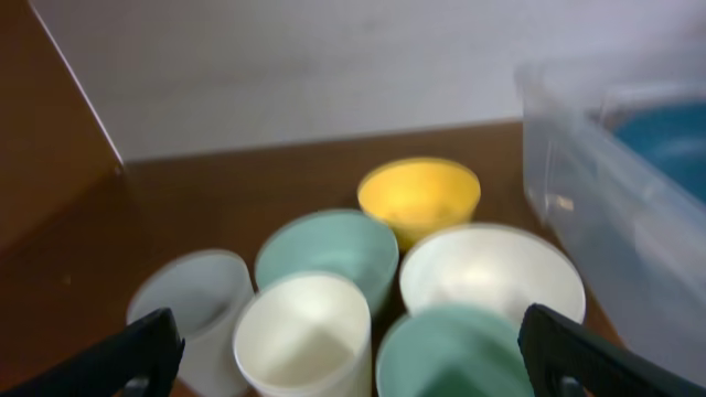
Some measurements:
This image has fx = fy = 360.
Looking down the gripper's axis, how far ahead of the tips is the container at 626,220?
Answer:
Approx. 0.111 m
What's the forward offset of the teal cup at 334,242 from the fingertips along the tool axis?
Answer:
Approx. 0.226 m
The white bowl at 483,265 within 0.4 m of the fingers' ends? True or false?
Answer:
True
If you want to line up with the container at 626,220, is it a left or a right move?
Answer:
Right
Compute the lateral displacement of the teal cup at 334,242 from the center of the fingertips.
Answer:
Left: 0.019 m
